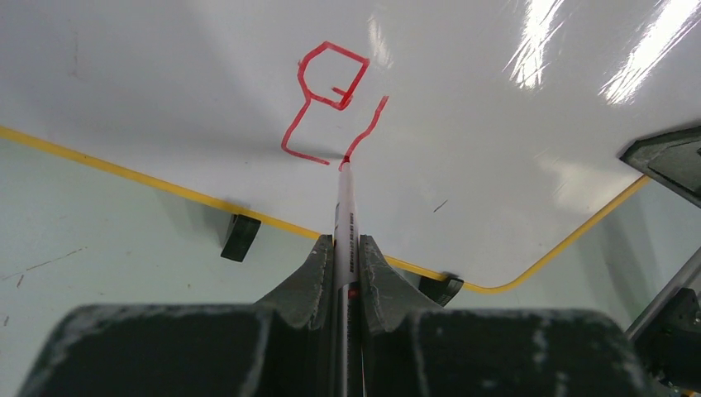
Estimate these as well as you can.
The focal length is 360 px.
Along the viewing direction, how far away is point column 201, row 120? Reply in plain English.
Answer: The distance between the camera and point column 201, row 120 comes out to 168 mm.
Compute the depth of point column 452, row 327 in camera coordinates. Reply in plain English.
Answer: Point column 452, row 327 sits 33 mm from the camera.
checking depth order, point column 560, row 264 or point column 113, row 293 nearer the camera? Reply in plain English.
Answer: In this photo, of point column 560, row 264 and point column 113, row 293, the one closer to the camera is point column 113, row 293.
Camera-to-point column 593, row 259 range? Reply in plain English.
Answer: The range from the camera to point column 593, row 259 is 384 mm.
